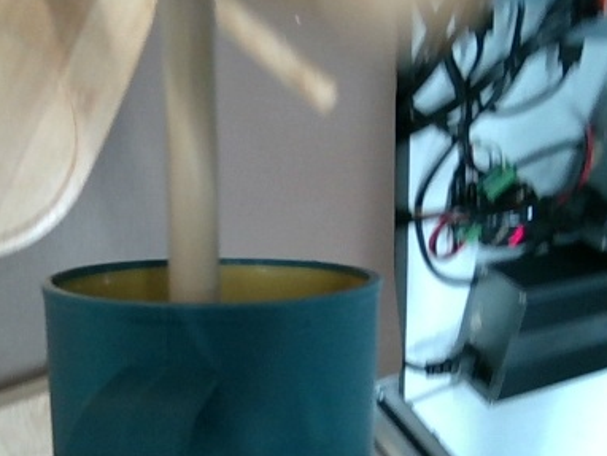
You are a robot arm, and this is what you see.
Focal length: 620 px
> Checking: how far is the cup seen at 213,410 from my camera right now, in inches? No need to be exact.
About 4 inches.
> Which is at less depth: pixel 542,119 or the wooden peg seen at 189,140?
The wooden peg seen at 189,140.
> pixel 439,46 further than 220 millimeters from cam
Yes.
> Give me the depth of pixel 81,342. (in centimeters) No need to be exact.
About 11 centimeters.
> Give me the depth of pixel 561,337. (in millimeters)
About 547 millimeters.
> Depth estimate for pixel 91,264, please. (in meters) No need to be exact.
About 0.37 meters.
